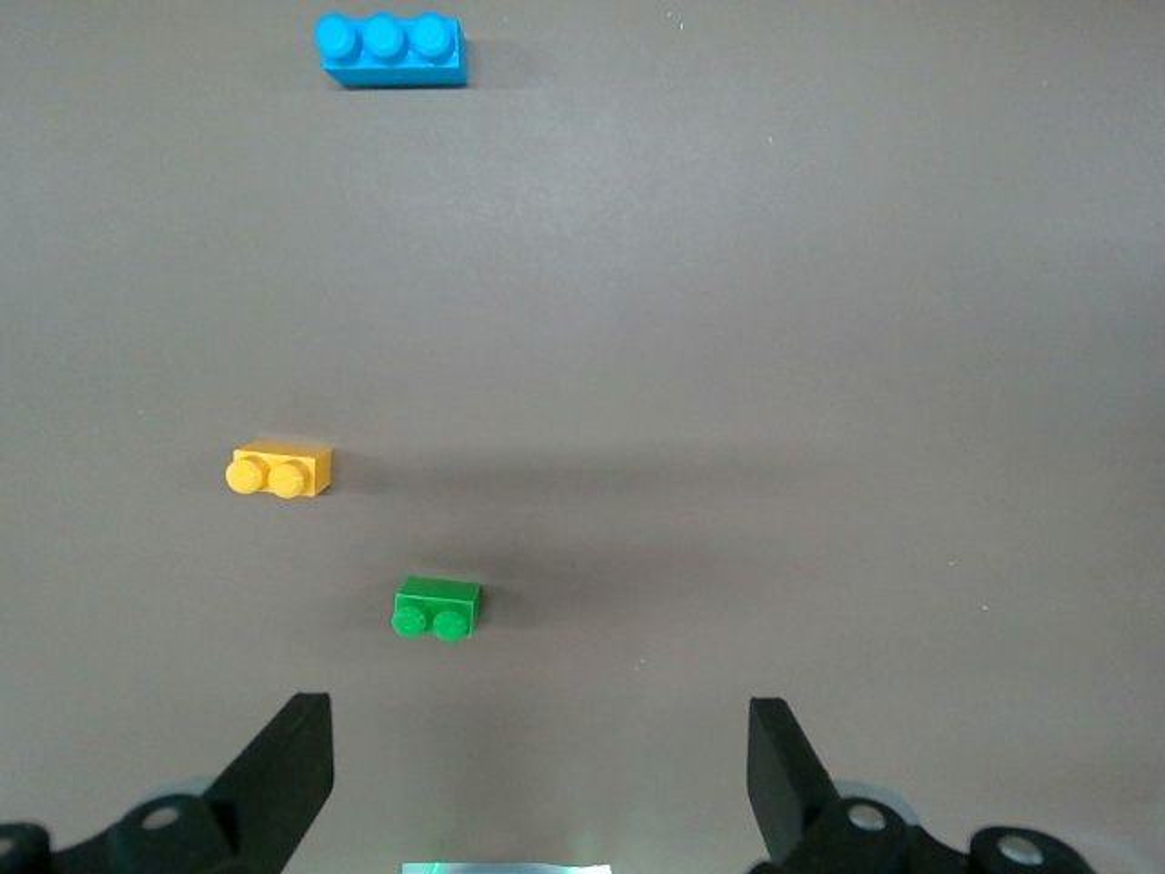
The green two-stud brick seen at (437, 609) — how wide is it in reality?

4.7 centimeters

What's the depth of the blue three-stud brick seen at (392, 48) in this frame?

46.3 centimeters

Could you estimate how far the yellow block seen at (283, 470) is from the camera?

52.7 centimeters

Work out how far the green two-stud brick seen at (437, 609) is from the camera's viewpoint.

56.3 centimeters

